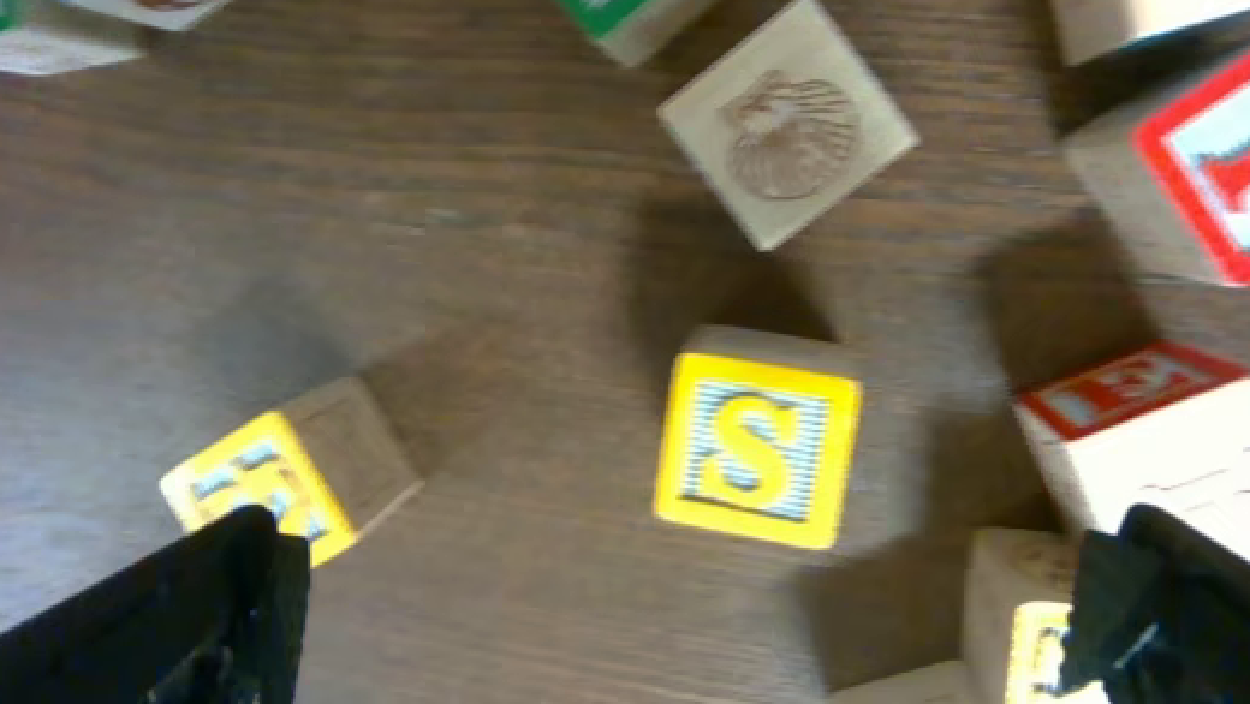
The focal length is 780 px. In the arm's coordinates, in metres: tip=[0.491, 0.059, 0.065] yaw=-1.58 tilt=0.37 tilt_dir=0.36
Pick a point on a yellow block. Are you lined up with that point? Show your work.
Yellow block: pixel (760, 416)
Where the gripper would land: (683, 448)
Gap right in the picture ≈ 0.013 m
Gap up in the picture ≈ 0.006 m
Picture right, in the arm's axes = (cos(yaw), sin(yaw)) = (cos(-1.58), sin(-1.58)) = (-0.009, -1.000)
Picture up, in the arm's axes = (-sin(yaw), cos(yaw)) = (1.000, -0.009)
Move = gap right × picture right + gap up × picture up = 0.013 × (-0.009, -1.000) + 0.006 × (1.000, -0.009) = (0.006, -0.013) m
New position = tip + move = (0.491, 0.059) + (0.006, -0.013) = (0.497, 0.046) m
Length of the move = √(0.006² + (-0.013)²) = 0.014 m
Lined up (within 0.02 m)? 0.014 < 0.02, so yes
